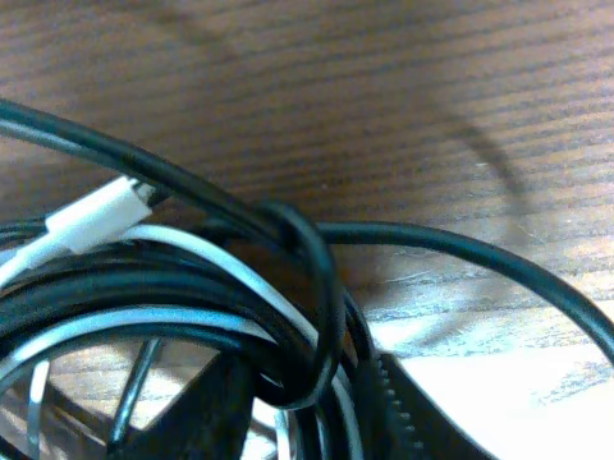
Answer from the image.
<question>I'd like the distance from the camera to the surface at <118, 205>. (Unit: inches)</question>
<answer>about 3 inches</answer>
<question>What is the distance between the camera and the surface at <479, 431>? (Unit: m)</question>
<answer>about 0.12 metres</answer>
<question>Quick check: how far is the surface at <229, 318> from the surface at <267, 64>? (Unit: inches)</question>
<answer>about 2 inches</answer>
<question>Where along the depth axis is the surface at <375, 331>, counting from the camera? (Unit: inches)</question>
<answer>about 4 inches</answer>
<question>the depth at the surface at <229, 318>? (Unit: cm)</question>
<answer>about 9 centimetres</answer>
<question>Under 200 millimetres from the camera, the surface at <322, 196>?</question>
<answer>yes</answer>
